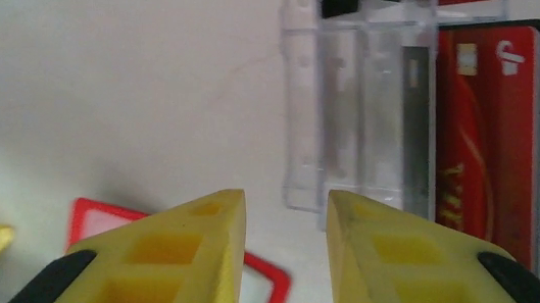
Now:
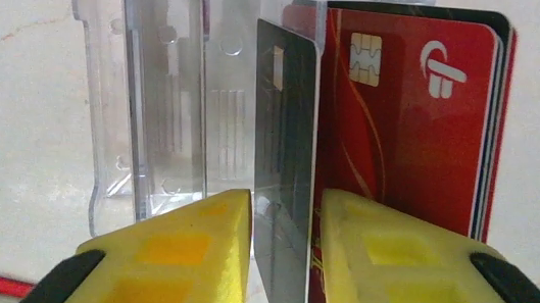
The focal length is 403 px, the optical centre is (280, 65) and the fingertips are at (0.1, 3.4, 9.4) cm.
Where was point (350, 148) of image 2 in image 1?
[463, 122]
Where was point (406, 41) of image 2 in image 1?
[489, 43]
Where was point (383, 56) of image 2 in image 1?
[477, 55]
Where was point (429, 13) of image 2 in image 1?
[500, 25]
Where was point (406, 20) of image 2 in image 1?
[488, 31]
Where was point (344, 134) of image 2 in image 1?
[457, 110]
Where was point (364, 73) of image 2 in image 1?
[467, 68]
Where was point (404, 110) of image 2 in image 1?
[492, 87]
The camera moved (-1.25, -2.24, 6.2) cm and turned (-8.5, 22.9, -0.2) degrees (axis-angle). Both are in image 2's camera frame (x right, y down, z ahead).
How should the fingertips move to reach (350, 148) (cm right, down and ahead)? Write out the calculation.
Match in image 1: (463, 122)
Lens distortion: small
Without the rotation = (463, 122) rotated by (8.5, -22.9, 0.2) degrees = (290, 59)
Shift in y = 59 - 148 = -89 px
Pixels from centre = 59 - 65 = -6 px
Depth = (focal length * move down - pixels from centre * move ahead) / shift = (403 * (-2.24) - (-6) * 6.2) / (-89) = (-902.72 - (-37.2)) / (-89) = -865.52 / (-89) = 9.7 cm
Right of the camera = (x - centre x) * depth / focal length = (350 - 280) * 9.7 / 403 = 1.7 cm
Down from the camera = (y - centre y) * depth / focal length = (148 - 65) * 9.7 / 403 = 2.0 cm
Offset = (right, down, depth) - fingertips = (1.7, 2.0, 9.7) - (0.1, 3.4, 9.4) = (1.6, -1.4, 0.3) cm
Between the fingers? maybe
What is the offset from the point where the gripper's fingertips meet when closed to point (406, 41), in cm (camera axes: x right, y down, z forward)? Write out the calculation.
Match in image 1: (489, 43)
Lens distortion: small
Without the rotation = (489, 43) rotated by (8.5, -22.9, 0.2) degrees = (314, -12)
Shift in x = 314 - 406 = -92 px
Pixels from centre = 314 - 280 = 34 px
Depth = (focal length * move right - pixels from centre * move ahead) / shift = (403 * (-1.25) - 34 * 6.2) / (-92) = (-503.75 - 210.8) / (-92) = -714.55 / (-92) = 7.8 cm
Right of the camera = (x - centre x) * depth / focal length = (406 - 280) * 7.8 / 403 = 2.4 cm
Down from the camera = (y - centre y) * depth / focal length = (41 - 65) * 7.8 / 403 = -0.5 cm
Offset = (right, down, depth) - fingertips = (2.4, -0.5, 7.8) - (0.1, 3.4, 9.4) = (2.3, -3.9, -1.6) cm
Between the fingers? no
